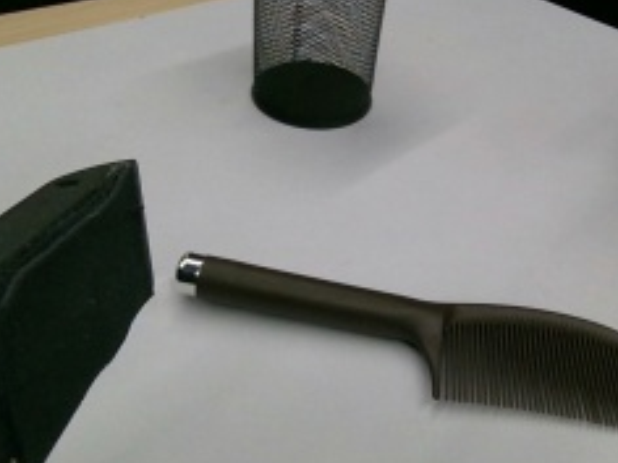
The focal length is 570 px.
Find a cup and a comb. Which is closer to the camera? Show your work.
Cup: pixel (320, 58), depth ≈ 34.0 cm
Comb: pixel (517, 357), depth ≈ 24.3 cm
Compare the depths: 24.3 < 34.0
Closer to the camera: comb
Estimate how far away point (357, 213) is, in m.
0.311
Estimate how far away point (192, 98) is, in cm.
37.6
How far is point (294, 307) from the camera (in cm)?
23.9
